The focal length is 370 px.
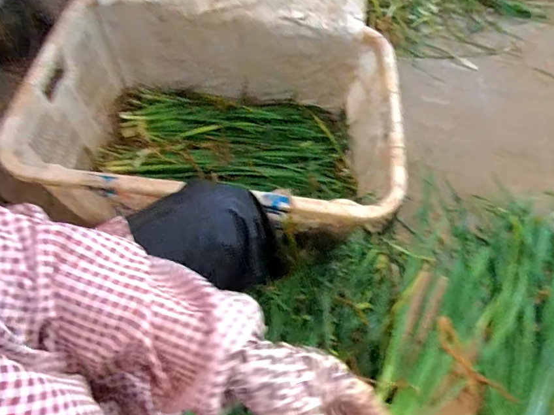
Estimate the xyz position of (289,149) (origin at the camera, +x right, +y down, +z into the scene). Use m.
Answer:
(0.029, -0.141, 0.888)

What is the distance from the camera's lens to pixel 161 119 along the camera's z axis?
0.924 m

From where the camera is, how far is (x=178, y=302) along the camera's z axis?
0.312 metres

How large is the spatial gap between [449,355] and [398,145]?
35.0cm

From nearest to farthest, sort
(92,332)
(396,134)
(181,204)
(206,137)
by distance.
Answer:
1. (92,332)
2. (181,204)
3. (396,134)
4. (206,137)

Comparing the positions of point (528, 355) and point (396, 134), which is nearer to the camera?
point (528, 355)

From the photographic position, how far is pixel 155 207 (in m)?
0.474

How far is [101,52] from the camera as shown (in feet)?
2.810

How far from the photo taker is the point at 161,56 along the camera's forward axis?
878 millimetres

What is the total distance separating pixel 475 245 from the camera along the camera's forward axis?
1.924ft

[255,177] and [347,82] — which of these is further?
[347,82]

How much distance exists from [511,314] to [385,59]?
1.693ft

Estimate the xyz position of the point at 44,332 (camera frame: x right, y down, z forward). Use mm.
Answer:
(-179, 96, 289)

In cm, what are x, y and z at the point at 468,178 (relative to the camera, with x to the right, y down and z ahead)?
(56.4, -8.6, 109.5)

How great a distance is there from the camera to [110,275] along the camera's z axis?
1.012 feet

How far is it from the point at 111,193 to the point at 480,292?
0.571 metres

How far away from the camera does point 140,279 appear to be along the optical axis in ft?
1.028

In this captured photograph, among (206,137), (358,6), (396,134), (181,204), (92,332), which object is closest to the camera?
(92,332)

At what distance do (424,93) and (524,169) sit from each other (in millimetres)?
377

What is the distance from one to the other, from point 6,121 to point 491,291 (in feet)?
2.656

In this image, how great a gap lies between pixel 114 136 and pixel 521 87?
1342 millimetres

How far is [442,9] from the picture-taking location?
1.399m
